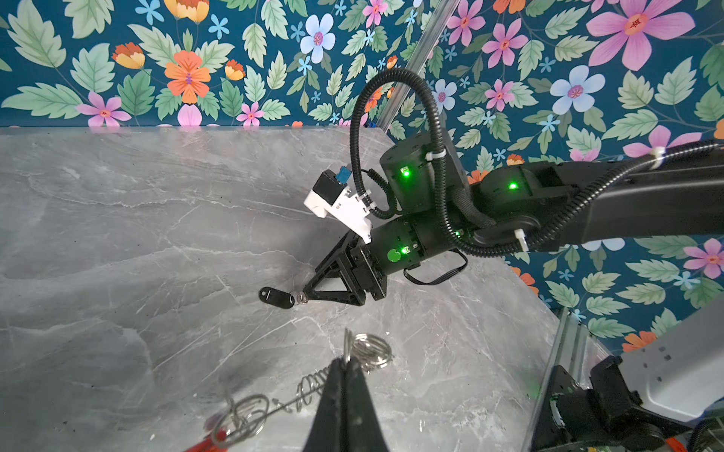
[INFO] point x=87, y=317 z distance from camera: 25.6 cm
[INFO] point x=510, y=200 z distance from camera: 21.5 cm
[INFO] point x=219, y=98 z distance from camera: 50.0 cm
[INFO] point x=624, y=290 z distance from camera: 57.1 cm
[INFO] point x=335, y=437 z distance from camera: 6.1 cm
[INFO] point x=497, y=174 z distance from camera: 24.9 cm
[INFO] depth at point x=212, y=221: 37.8 cm
